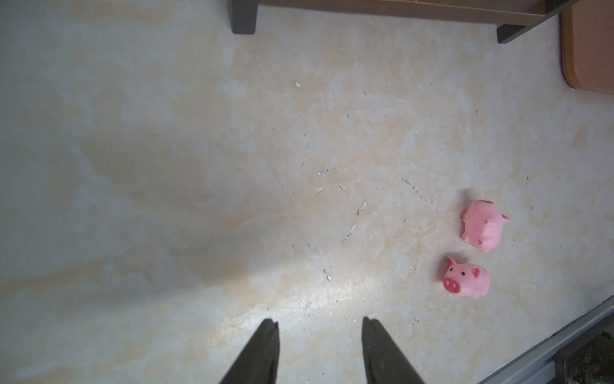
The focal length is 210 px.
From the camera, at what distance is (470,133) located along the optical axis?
0.227m

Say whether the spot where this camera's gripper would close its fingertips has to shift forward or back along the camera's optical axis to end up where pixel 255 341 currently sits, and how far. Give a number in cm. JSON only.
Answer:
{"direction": "back", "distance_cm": 1.9}

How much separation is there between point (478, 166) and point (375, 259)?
0.156m

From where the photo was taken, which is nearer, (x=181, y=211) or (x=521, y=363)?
(x=181, y=211)

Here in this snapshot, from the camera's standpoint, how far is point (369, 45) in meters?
0.182

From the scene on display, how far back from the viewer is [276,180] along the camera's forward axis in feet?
0.513

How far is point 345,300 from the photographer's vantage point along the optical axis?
178mm

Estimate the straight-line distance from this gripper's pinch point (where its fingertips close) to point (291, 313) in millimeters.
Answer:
74

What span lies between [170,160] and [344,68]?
144 millimetres

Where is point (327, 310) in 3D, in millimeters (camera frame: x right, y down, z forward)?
(12, 82, 172)

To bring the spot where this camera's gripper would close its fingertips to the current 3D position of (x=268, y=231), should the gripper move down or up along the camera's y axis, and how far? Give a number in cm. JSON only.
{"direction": "up", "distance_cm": 3.0}

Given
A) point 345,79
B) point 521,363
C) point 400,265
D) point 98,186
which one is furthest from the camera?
point 521,363

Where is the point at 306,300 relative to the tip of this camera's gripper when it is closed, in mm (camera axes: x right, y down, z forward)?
(-5, 21, 70)

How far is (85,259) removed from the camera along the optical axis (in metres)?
0.119

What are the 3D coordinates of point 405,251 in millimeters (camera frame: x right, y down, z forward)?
(86, 44, 199)

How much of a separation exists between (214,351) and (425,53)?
29.0 cm

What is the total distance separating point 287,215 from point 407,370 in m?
0.113

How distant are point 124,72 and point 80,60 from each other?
0.019m

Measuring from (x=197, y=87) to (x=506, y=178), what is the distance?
0.322 m

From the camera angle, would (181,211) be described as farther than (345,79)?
No

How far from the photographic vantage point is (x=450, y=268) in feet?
0.680

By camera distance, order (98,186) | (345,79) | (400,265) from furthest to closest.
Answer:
(400,265) → (345,79) → (98,186)

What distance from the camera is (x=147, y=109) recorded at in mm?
128

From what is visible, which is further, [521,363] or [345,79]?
[521,363]

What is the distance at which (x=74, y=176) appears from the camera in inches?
4.60

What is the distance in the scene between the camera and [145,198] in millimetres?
129

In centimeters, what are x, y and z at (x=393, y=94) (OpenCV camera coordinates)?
(7.2, -8.9, 19.2)
